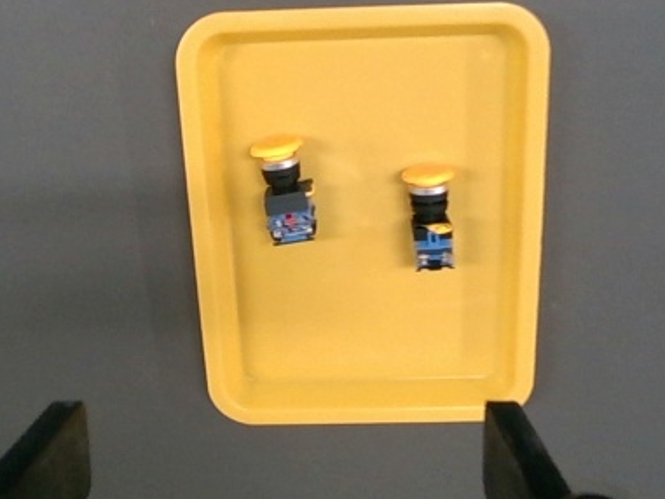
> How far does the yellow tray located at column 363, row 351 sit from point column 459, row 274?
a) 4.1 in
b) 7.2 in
a) 4.1 in
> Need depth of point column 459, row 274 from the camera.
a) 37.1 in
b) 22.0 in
b) 22.0 in
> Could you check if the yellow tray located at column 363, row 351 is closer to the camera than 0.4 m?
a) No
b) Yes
a) No
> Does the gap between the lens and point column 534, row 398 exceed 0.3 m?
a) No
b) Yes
b) Yes
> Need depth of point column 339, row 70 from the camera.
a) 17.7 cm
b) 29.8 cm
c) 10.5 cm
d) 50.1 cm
d) 50.1 cm
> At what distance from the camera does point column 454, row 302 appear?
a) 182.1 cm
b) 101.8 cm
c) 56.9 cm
c) 56.9 cm
